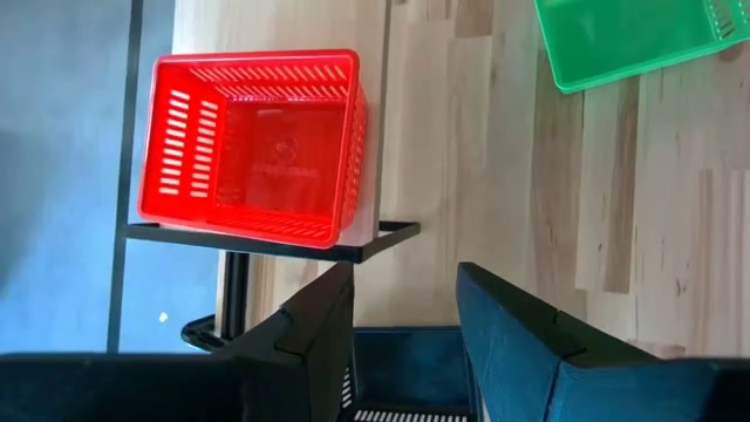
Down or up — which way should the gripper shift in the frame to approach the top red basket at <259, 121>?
Up
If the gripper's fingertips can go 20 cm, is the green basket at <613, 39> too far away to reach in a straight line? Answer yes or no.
Yes
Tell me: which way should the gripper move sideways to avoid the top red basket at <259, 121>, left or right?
Right
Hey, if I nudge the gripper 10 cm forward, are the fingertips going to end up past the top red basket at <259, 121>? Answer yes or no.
No
